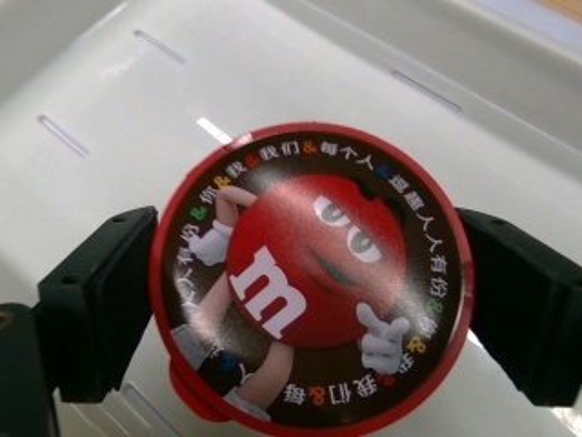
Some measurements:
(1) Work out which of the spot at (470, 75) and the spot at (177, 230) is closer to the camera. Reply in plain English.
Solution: the spot at (177, 230)
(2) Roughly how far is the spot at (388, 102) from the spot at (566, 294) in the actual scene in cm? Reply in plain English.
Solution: roughly 13.0 cm
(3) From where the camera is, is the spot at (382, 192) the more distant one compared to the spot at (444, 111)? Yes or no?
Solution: No
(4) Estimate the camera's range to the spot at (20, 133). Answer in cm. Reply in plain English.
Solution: Roughly 17.3 cm.
